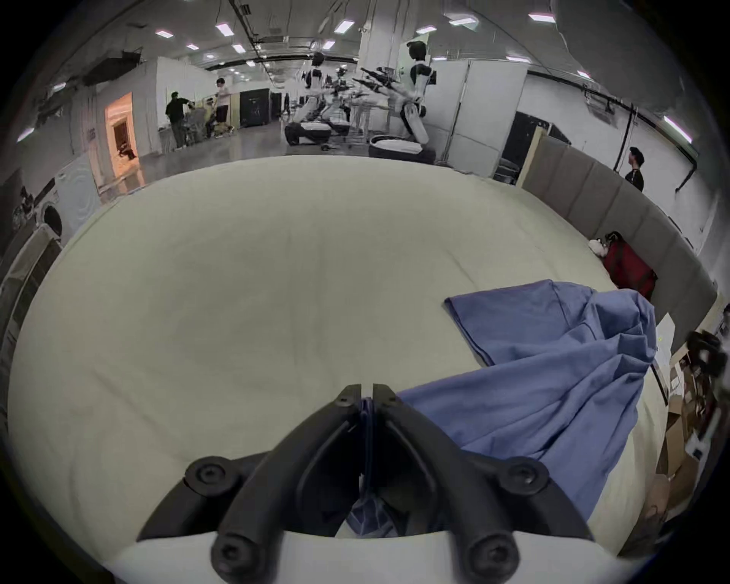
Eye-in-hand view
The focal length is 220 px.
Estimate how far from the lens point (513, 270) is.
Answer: about 28.5 cm
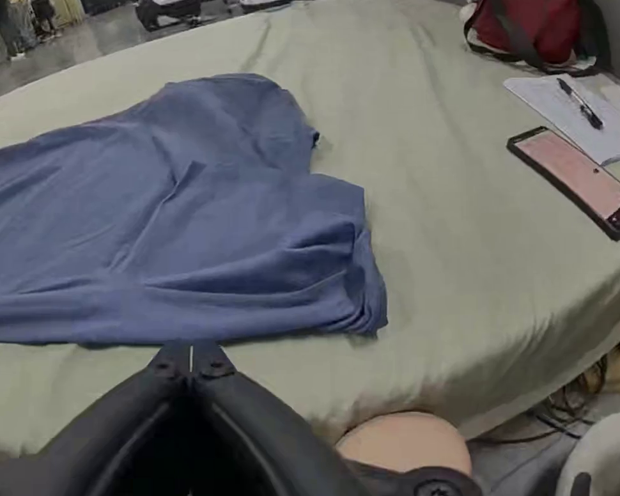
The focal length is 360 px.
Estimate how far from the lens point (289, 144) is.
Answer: about 36.9 cm
